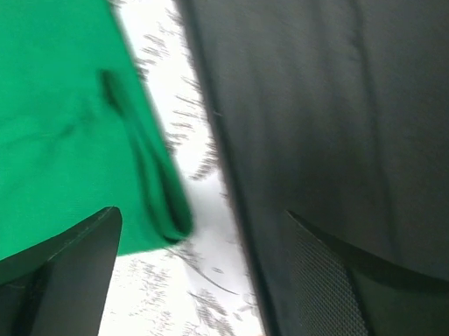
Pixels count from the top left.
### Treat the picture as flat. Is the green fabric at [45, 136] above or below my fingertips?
In the picture, the green fabric at [45, 136] is above the fingertips.

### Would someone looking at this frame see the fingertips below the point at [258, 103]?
Yes.

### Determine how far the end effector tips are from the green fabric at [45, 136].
About 4.1 inches from the green fabric at [45, 136].

